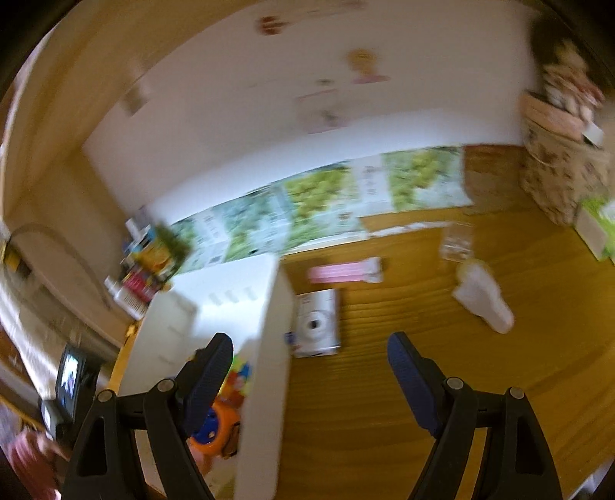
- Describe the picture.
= Black gripper fingers hang over a wooden table with a white bin holding colourful items, a pink object, a small white and grey box, a clear cup and a white object.
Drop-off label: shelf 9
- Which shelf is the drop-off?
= The drop-off is shelf 9.
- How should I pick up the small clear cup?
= Gently, by its sides.
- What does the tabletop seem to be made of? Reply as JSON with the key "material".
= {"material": "wood"}
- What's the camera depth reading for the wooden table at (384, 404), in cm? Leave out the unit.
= 21.7
